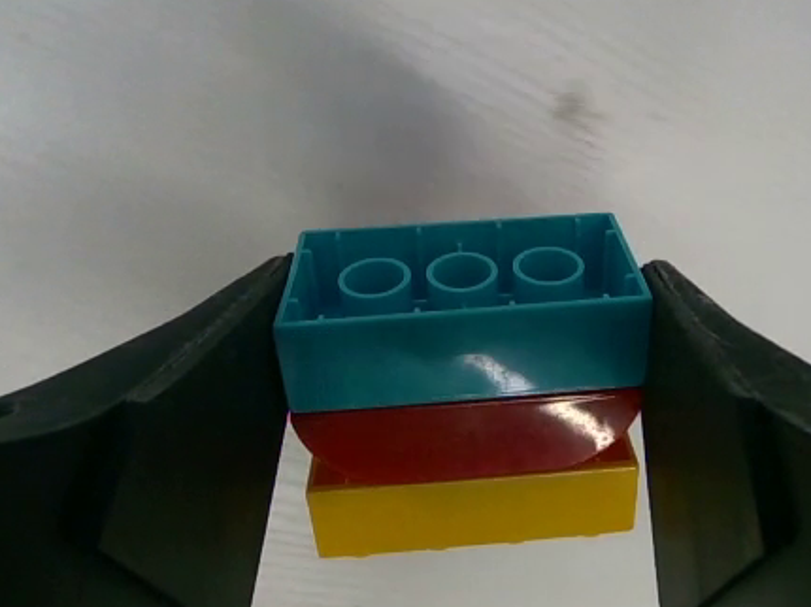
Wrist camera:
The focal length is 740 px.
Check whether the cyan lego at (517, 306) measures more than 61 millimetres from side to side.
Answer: No.
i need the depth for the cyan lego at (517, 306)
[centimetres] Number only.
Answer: 12.1
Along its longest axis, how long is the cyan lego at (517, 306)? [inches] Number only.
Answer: 2.4
